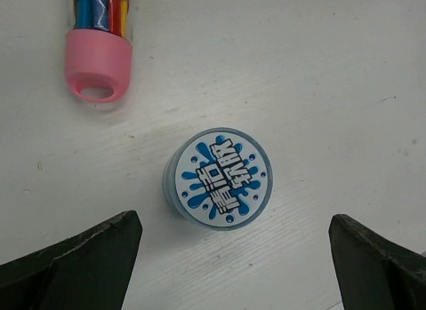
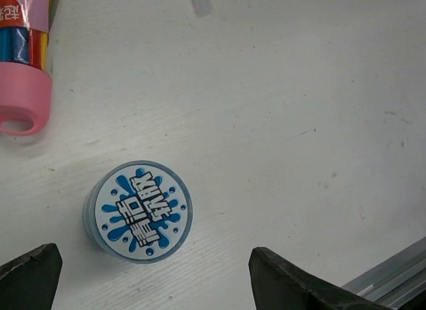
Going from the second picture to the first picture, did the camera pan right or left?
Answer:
Left.
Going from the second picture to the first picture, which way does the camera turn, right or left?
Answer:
Left.
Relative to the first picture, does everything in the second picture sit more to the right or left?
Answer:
Left.
